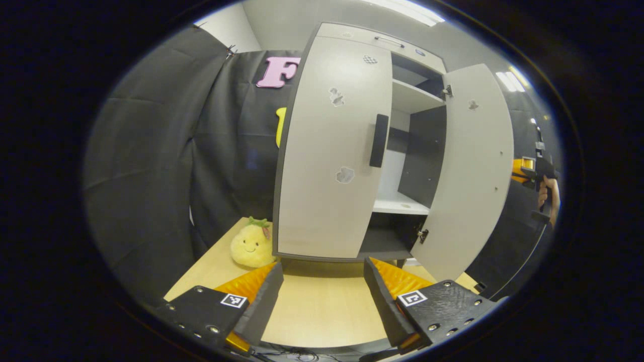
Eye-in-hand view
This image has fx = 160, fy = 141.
Input: How far from the camera would you say point 239,129 is, in centimetres?
Output: 80.8
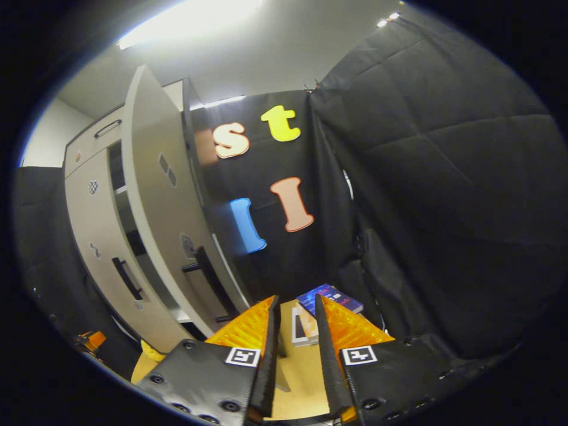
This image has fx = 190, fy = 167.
Input: How far from the camera would you say point 312,274 is, in centimetres?
Output: 108.4
